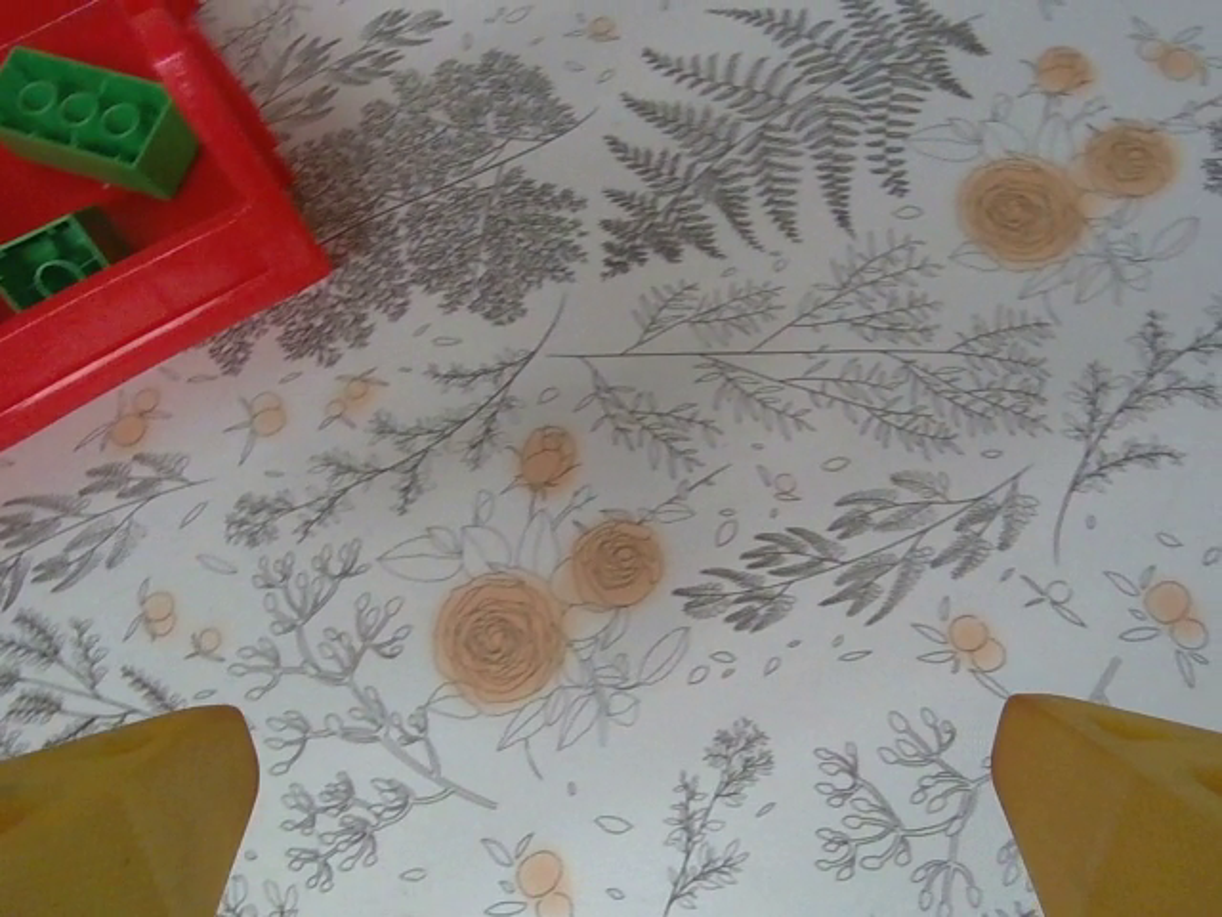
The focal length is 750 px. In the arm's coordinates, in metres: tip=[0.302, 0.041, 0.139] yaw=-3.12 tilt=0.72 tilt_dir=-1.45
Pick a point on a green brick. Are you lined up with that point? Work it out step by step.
Green brick: pixel (83, 119)
Going straight down, the gripper lands at: (659, 700)
Error right in the image: about -0.189 m
Error up in the image: about 0.192 m
Image right, in the arm's axes = (cos(yaw), sin(yaw)) = (cos(-3.12), sin(-3.12)) = (-1.000, -0.022)
Image up, in the arm's axes = (-sin(yaw), cos(yaw)) = (0.022, -1.000)
Move = error right * image right + error up * image up = -0.189 * (-1.000, -0.022) + 0.192 * (0.022, -1.000) = (0.193, -0.188) m
New position = tip + move = (0.302, 0.041) + (0.193, -0.188) = (0.495, -0.147) m
Length of the move = sqrt(0.193^2 + (-0.188)^2) = 0.269 m
Lined up (within 0.02 m)? 0.269 >= 0.02, so no
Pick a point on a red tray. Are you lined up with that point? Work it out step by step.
Red tray: pixel (226, 249)
Going straight down, the gripper lands at: (659, 700)
Error right in the image: about -0.117 m
Error up in the image: about 0.126 m
Image right, in the arm's axes = (cos(yaw), sin(yaw)) = (cos(-3.12), sin(-3.12)) = (-1.000, -0.022)
Image up, in the arm's axes = (-sin(yaw), cos(yaw)) = (0.022, -1.000)
Move = error right * image right + error up * image up = -0.117 * (-1.000, -0.022) + 0.126 * (0.022, -1.000) = (0.120, -0.123) m
New position = tip + move = (0.302, 0.041) + (0.120, -0.123) = (0.422, -0.082) m
Length of the move = sqrt(0.120^2 + (-0.123)^2) = 0.172 m
Lined up (within 0.02 m)? 0.172 >= 0.02, so no
